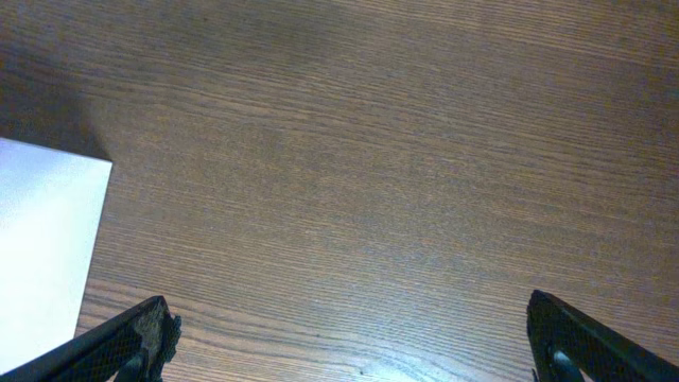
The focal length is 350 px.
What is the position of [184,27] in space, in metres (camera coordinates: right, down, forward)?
(-0.119, -0.127, 0.267)

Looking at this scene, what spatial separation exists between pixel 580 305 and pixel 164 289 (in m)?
0.318

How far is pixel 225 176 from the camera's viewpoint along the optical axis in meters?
0.261

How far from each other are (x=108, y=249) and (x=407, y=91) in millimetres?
257

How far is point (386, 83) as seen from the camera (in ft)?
0.887

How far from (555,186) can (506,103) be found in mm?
76

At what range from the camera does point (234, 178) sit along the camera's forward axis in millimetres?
261

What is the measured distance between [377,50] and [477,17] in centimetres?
8.8

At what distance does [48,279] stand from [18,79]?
0.153 metres

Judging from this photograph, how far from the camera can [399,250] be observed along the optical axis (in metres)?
0.262

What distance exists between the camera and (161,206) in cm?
25.8

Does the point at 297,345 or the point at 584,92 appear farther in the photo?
the point at 584,92

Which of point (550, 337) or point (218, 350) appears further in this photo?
point (218, 350)

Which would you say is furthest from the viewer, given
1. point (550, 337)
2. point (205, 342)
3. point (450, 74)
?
point (450, 74)

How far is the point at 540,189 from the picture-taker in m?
0.270

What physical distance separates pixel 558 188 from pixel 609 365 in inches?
9.54

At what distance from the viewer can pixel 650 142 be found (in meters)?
0.276

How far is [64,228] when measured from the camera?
0.249 meters

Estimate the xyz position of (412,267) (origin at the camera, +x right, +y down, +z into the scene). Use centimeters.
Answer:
(5.8, 5.9, 26.2)

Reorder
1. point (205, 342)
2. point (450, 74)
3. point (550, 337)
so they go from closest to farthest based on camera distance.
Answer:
point (550, 337) → point (205, 342) → point (450, 74)

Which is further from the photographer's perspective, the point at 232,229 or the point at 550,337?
the point at 232,229

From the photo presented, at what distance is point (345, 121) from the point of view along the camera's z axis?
26.7 cm

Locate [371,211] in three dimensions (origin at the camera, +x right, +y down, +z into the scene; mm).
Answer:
(27, 17, 264)
